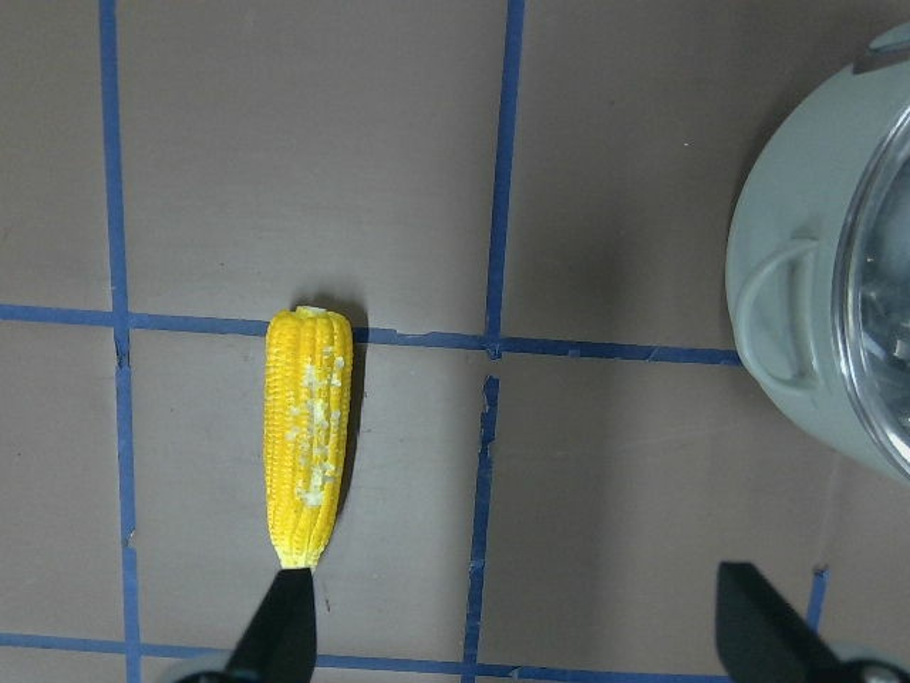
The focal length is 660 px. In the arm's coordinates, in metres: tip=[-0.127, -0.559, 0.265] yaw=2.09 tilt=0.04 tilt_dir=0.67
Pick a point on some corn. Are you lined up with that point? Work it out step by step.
Corn: pixel (307, 340)
Spot straight below the gripper: (478, 369)
Offset right in the image ≈ -0.099 m
Offset up in the image ≈ 0.028 m
Image right, in the arm's axes = (cos(yaw), sin(yaw)) = (cos(2.09), sin(2.09)) = (-0.496, 0.868)
Image up, in the arm's axes = (-sin(yaw), cos(yaw)) = (-0.868, -0.496)
Move = offset right * image right + offset up * image up = -0.099 * (-0.496, 0.868) + 0.028 * (-0.868, -0.496) = (0.025, -0.100) m
New position = tip + move = (-0.127, -0.559) + (0.025, -0.100) = (-0.102, -0.659) m
Length of the move = sqrt(0.025^2 + (-0.100)^2) = 0.103 m
Lined up (within 0.02 m)? 0.103 >= 0.02, so no
